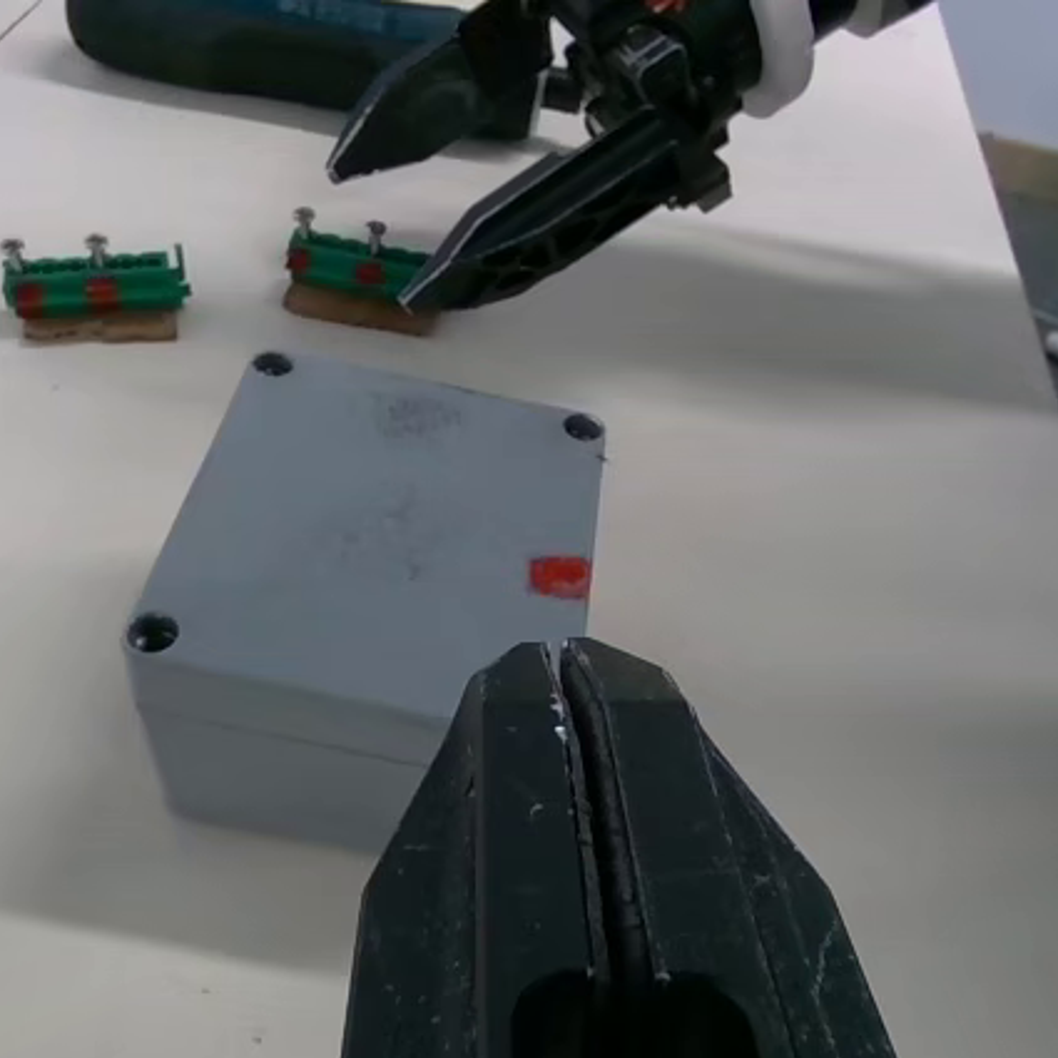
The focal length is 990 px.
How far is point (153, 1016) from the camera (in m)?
0.17
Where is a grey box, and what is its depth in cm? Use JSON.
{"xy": [290, 735], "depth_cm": 16.6}
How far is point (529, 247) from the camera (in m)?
0.26
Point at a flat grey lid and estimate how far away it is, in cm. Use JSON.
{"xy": [387, 511], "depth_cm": 17.8}
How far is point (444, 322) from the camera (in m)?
0.30
